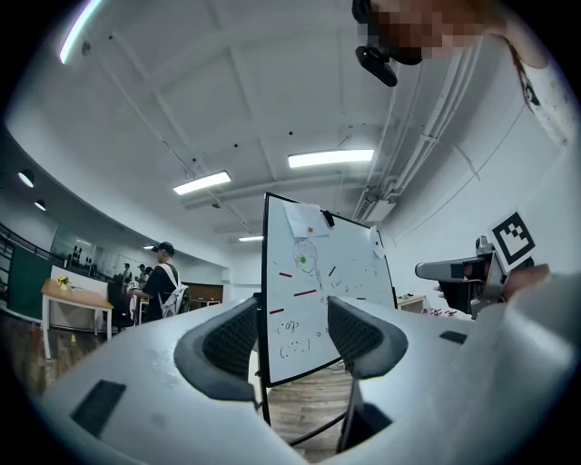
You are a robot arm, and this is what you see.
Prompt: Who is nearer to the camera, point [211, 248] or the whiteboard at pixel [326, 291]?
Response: Should be the whiteboard at pixel [326, 291].

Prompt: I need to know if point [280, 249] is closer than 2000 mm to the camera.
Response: yes

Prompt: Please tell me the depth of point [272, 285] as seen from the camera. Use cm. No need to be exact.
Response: About 55 cm.

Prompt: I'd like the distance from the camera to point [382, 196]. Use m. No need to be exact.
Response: The camera is 2.77 m from point [382, 196].

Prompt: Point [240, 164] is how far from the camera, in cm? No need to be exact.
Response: I'd estimate 273 cm.

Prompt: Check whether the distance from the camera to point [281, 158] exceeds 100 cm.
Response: yes

